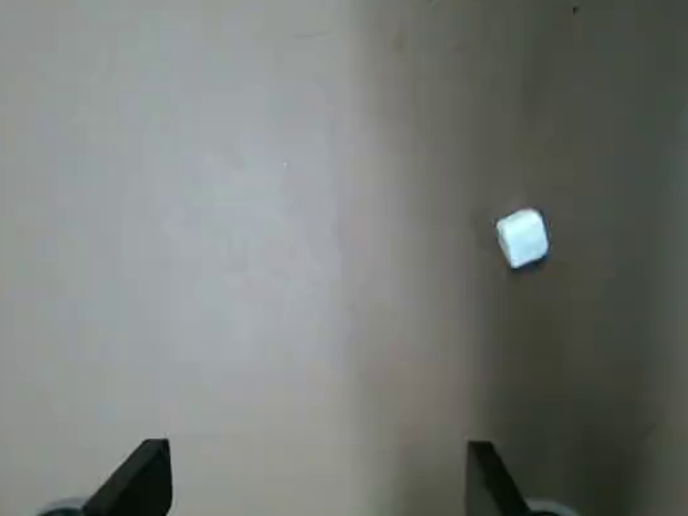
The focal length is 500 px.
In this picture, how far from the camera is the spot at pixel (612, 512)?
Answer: 20.4 in
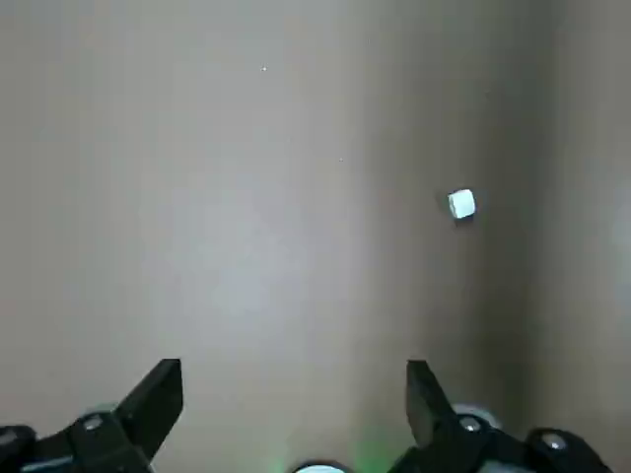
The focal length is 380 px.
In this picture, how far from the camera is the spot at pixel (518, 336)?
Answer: 25.3 in
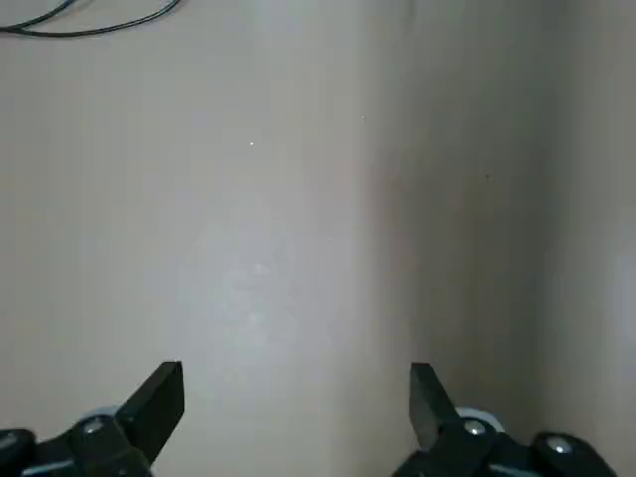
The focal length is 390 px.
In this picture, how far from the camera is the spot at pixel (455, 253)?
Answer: 21.7 in
